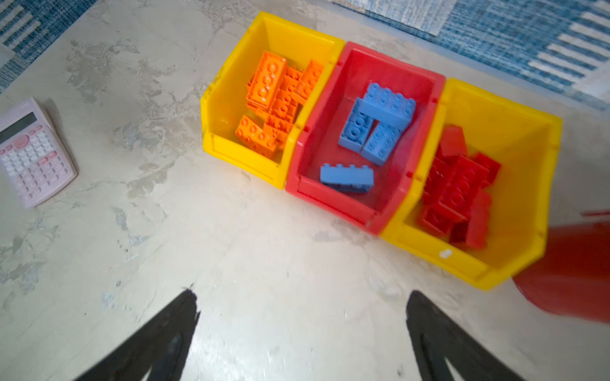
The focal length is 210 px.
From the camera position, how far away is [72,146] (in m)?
0.326

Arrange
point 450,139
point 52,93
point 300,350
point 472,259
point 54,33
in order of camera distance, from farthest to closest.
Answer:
point 54,33, point 52,93, point 450,139, point 300,350, point 472,259

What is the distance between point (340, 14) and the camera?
1.310ft

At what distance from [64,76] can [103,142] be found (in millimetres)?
157

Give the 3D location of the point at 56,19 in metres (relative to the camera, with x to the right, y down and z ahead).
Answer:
(-0.482, -0.311, 0.422)

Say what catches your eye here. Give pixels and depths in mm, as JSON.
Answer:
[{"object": "red bin", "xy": [329, 197], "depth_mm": 246}, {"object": "red-filled yellow bin", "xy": [524, 158], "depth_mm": 234}, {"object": "red bricks", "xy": [458, 194], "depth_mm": 234}, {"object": "orange-filled yellow bin", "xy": [227, 95], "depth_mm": 272}, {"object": "blue bricks", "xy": [389, 111], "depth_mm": 266}, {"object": "orange bricks", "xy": [277, 105], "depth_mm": 284}]

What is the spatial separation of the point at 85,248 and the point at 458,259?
0.452 m

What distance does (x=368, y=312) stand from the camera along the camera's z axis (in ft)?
0.821

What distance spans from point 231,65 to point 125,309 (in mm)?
305

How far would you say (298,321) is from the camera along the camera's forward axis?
250 millimetres

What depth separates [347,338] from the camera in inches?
9.59

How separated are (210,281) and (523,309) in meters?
0.368

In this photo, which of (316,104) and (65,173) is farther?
(65,173)

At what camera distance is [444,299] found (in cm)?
25.0

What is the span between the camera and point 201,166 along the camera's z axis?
0.308 m

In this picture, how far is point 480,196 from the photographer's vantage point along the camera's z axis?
9.67 inches

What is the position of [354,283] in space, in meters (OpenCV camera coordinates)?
(0.064, 0.108, 0.259)

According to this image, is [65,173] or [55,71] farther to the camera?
[55,71]
